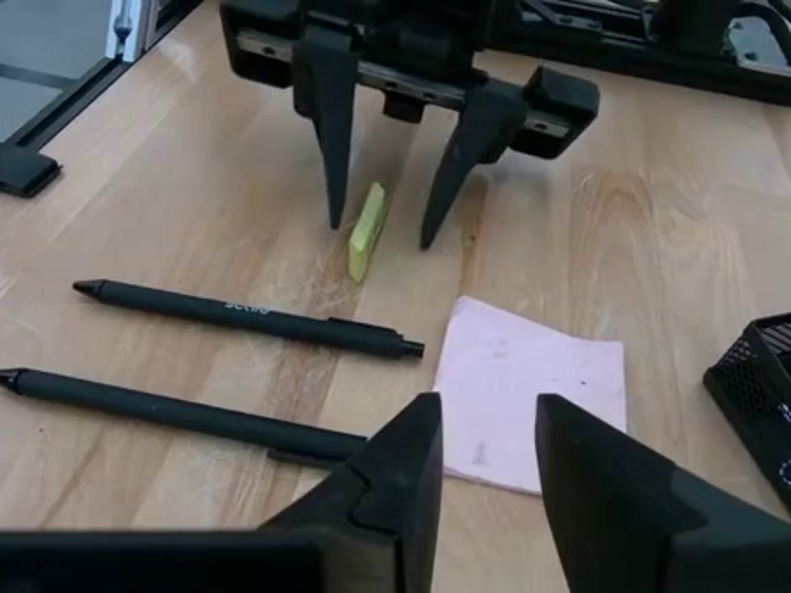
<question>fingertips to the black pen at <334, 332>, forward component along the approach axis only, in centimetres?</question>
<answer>11.6 cm more.</answer>
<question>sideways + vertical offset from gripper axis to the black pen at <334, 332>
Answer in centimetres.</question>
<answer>Go 5.0 cm left and 3.0 cm down.</answer>
